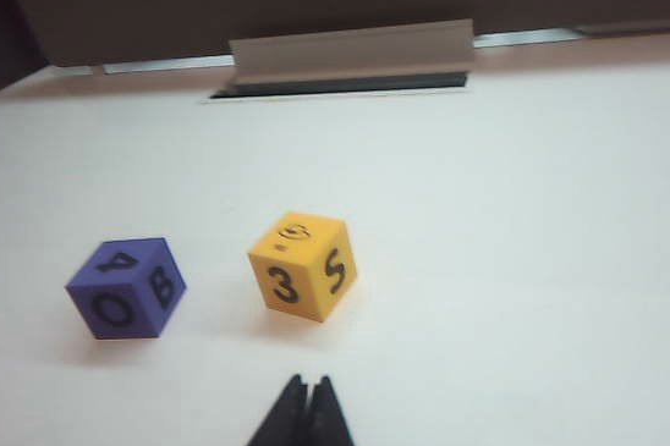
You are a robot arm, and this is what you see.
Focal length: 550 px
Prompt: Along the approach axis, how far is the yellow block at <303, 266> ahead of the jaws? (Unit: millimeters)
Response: about 209 mm

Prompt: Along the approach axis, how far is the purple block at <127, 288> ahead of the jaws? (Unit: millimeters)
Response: about 212 mm

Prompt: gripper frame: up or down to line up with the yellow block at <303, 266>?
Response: down

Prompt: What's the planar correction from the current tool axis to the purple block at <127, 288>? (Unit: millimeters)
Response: 151 mm left, 171 mm down

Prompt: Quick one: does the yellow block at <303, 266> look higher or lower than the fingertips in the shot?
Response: higher

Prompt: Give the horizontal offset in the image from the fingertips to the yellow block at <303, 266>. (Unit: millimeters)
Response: 34 mm left

